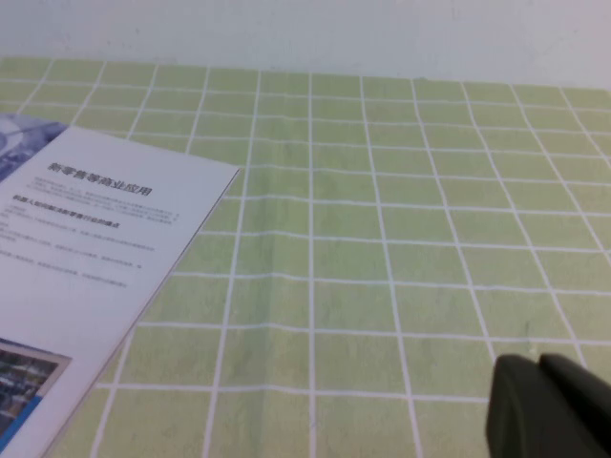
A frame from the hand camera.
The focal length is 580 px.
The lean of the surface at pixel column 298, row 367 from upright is 90 deg.
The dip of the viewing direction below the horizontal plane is 39 deg.
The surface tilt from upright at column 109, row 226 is 89 deg.
